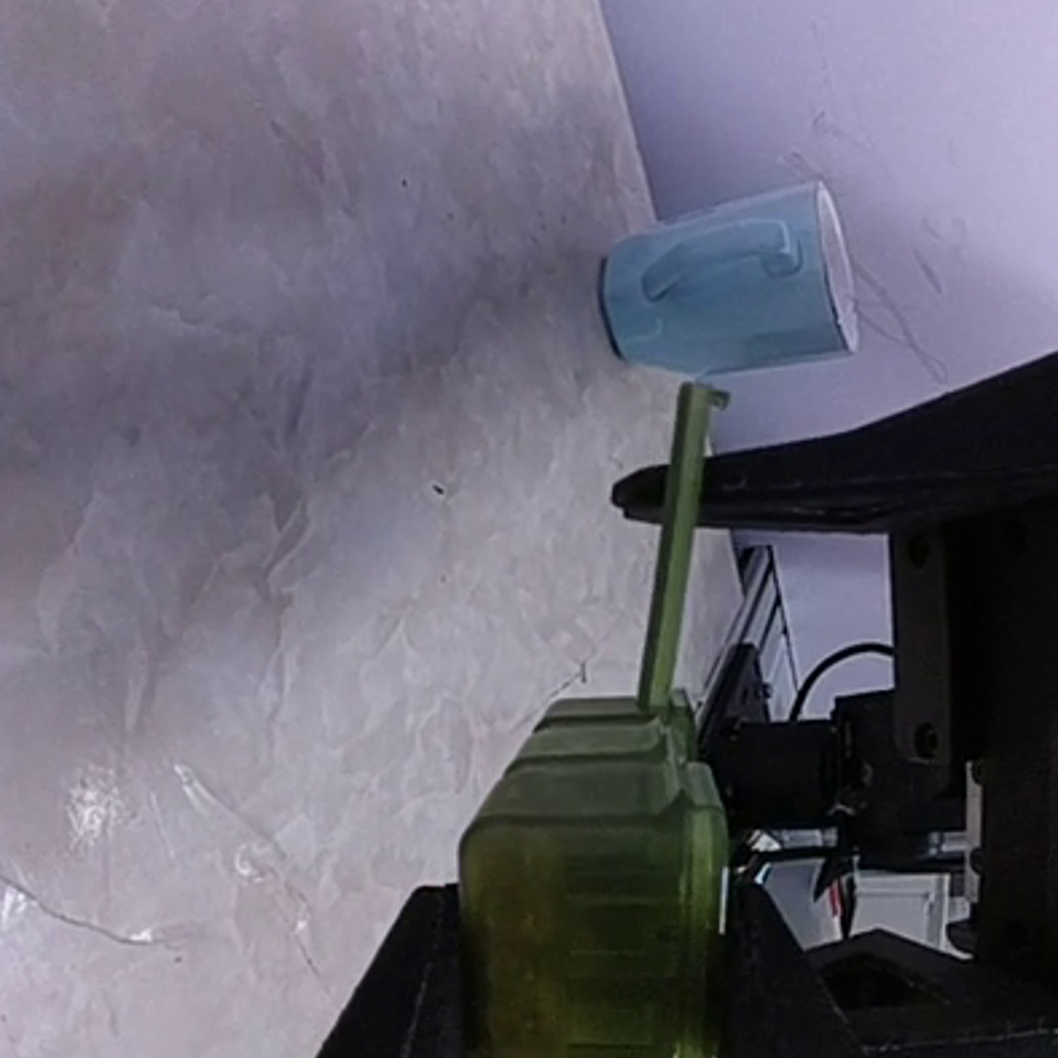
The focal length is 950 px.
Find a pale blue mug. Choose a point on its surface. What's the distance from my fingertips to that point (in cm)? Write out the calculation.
Where the fingertips would meet: at (583, 924), depth ≈ 9.4 cm
Pale blue mug: at (731, 280), depth ≈ 40.4 cm
Ahead = object depth − fingertip depth = 40.4 − 9.4 = 31.0 cm
Right of the fingertips ≈ 6.8 cm
Down from the fingertips ≈ -12.7 cm
Straight-line distance = √(ahead² + right² + down²) = √(31.0² + 6.8² + (-12.7)²) = 34.2 cm
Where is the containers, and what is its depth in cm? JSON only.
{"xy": [597, 911], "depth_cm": 7.6}
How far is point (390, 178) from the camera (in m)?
0.298
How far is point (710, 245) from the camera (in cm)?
40.9
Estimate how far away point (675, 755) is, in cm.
9.5
